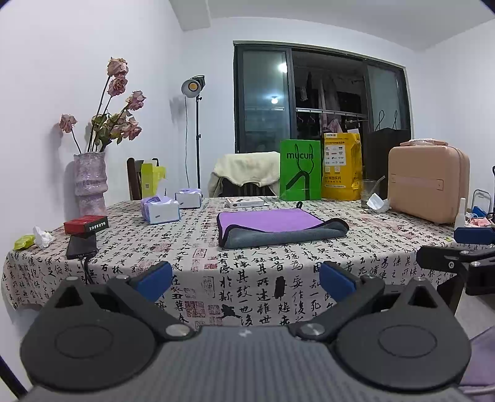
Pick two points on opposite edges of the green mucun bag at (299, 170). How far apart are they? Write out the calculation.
Real span ≈ 18.6 cm
Edge pixels: (280, 170), (321, 170)
Span in the image = 321 - 280 = 41 px
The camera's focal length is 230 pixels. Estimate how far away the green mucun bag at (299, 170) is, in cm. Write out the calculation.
Distance from the camera = focal length × real span / span in the image = 230 × 18.6 / 41 = 104.3 cm
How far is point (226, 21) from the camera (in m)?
2.061
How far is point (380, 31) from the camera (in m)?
2.097
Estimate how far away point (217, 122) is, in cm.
228.3
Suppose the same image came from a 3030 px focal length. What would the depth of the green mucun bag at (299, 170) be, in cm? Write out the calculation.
Distance from the camera = focal length × real span / span in the image = 3030 × 18.6 / 41 = 1374.6 cm
